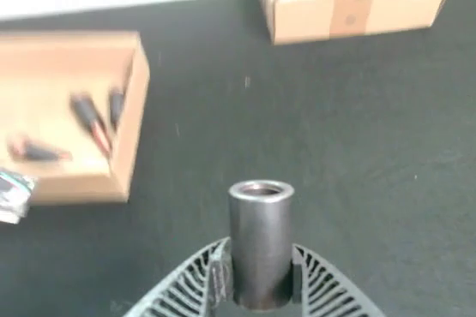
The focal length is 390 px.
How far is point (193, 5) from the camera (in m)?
0.445
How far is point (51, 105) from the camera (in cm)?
35.9
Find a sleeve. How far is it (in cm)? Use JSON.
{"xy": [262, 230], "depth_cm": 11.5}
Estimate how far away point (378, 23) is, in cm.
43.1
